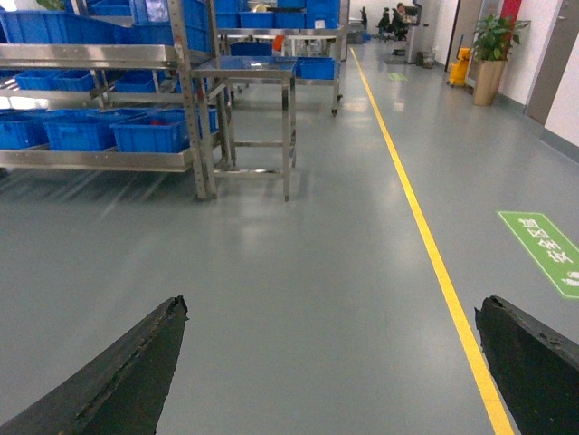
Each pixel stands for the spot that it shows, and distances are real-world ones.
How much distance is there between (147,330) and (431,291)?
5.451 ft

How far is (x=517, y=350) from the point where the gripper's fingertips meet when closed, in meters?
0.046

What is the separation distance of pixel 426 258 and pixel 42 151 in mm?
2190

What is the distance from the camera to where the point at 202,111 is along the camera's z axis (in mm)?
2044

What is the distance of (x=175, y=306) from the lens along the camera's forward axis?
9.3 cm

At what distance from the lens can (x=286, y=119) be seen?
2.040 meters

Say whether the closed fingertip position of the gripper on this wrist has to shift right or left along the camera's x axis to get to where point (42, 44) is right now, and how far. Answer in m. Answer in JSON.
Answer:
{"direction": "left", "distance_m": 1.248}

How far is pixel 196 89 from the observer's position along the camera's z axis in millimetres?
2086

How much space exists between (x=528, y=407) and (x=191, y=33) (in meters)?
2.521

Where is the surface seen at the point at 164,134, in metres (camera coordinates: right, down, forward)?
(-0.723, -0.502, 1.998)

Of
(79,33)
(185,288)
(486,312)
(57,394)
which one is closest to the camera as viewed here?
(57,394)

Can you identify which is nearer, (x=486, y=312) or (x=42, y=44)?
(x=486, y=312)

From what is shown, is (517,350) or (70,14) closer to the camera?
(517,350)

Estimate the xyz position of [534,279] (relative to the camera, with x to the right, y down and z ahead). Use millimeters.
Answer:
(1106, 250, 1673)

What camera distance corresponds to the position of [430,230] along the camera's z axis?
202.9 cm

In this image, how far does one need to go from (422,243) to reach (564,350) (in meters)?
1.941

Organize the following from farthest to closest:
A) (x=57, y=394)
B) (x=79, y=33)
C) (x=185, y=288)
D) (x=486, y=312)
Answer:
1. (x=79, y=33)
2. (x=185, y=288)
3. (x=486, y=312)
4. (x=57, y=394)

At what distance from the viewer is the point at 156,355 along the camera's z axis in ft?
0.267

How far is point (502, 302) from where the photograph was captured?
96 millimetres

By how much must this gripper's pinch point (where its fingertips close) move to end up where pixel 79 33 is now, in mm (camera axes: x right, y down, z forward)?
(-1140, -1032, 1792)

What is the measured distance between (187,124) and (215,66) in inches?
14.21

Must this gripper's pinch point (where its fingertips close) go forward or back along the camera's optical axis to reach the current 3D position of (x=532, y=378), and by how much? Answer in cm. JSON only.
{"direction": "back", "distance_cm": 2.1}

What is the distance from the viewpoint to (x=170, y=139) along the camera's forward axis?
2.009 meters

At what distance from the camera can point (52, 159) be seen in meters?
2.078

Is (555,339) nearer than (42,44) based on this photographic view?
Yes

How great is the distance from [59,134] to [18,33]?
0.511 m

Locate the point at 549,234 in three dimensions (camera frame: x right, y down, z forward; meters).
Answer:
(1.415, 0.048, 2.009)
